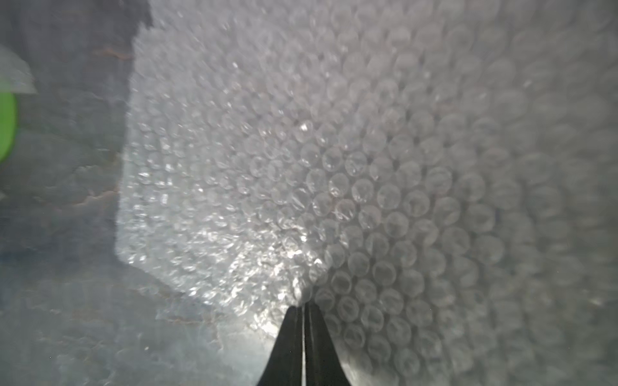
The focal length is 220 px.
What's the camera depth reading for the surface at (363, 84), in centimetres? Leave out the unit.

9.1

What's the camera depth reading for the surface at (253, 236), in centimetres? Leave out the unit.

10.7

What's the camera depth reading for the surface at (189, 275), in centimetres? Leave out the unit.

12.1

